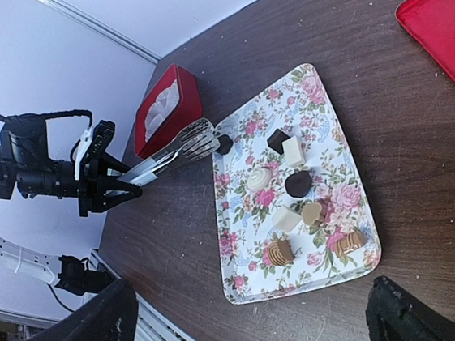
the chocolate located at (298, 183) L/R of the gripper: right
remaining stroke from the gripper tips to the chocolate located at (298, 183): 0.210 m
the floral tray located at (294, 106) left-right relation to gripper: right
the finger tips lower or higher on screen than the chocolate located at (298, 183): lower
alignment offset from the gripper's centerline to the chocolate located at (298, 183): 0.056 m right, 0.072 m down
